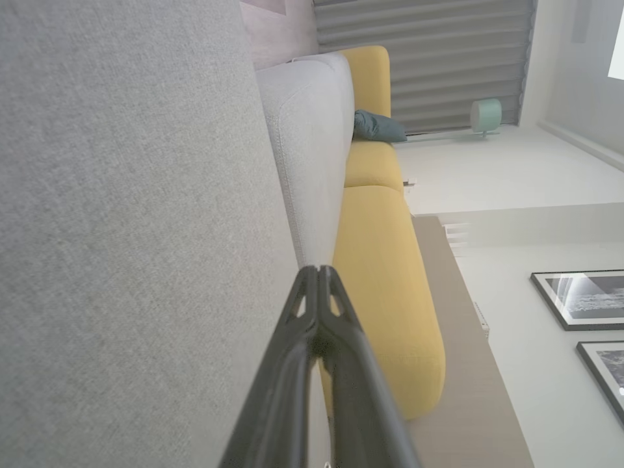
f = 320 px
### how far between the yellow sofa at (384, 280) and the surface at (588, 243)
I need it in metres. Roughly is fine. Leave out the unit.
1.80

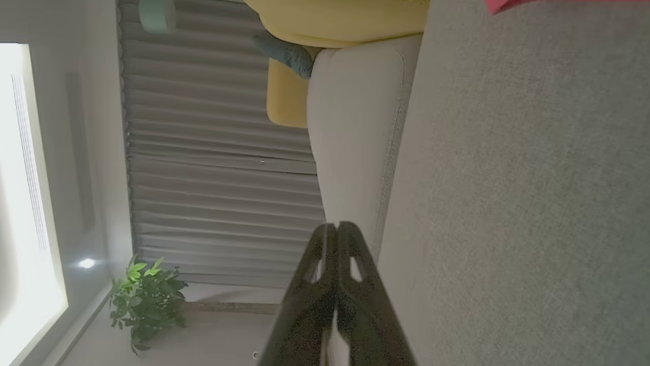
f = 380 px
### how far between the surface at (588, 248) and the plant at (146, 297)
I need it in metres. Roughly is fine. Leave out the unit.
3.78

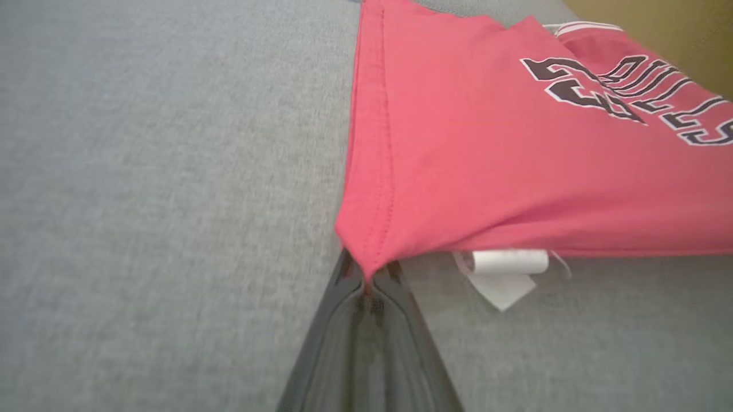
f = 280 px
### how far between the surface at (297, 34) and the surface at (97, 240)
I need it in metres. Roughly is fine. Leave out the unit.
0.17

